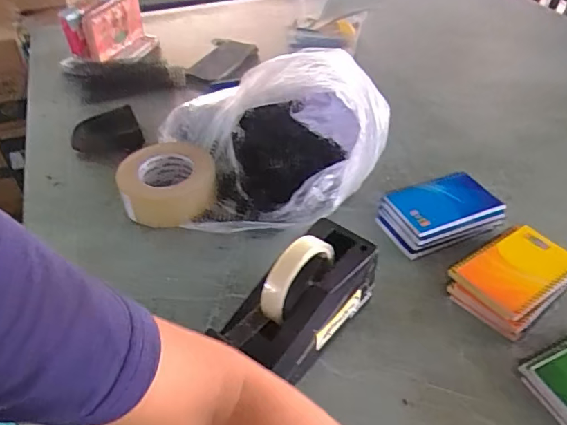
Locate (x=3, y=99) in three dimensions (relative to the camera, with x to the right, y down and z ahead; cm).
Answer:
(-101.7, -41.0, 178.3)

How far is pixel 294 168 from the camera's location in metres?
0.708

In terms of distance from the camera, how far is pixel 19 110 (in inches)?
70.17

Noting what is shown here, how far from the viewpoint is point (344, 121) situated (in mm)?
792

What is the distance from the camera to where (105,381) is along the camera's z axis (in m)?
0.249

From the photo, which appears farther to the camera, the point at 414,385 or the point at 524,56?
the point at 524,56

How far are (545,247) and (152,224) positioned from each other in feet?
1.690

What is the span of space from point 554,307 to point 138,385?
476mm

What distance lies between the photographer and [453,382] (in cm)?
48.9

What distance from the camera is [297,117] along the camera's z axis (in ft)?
2.640

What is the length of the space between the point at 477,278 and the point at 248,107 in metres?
0.415

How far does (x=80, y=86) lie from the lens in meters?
1.040

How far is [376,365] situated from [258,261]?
20.5cm

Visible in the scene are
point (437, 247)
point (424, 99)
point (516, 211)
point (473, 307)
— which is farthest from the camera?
point (424, 99)

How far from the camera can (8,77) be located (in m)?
1.759

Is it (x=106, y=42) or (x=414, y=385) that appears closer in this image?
(x=414, y=385)

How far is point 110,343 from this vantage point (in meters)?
0.251

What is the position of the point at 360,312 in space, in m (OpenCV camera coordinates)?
(0.087, 0.113, 0.553)

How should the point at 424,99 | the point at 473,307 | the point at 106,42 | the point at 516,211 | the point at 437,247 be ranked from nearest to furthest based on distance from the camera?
1. the point at 473,307
2. the point at 437,247
3. the point at 516,211
4. the point at 424,99
5. the point at 106,42

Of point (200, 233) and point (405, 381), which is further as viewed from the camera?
point (200, 233)

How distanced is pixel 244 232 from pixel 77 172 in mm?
348

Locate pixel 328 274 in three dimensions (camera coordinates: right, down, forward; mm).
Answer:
(43, 59, 471)

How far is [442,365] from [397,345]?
5.0 centimetres
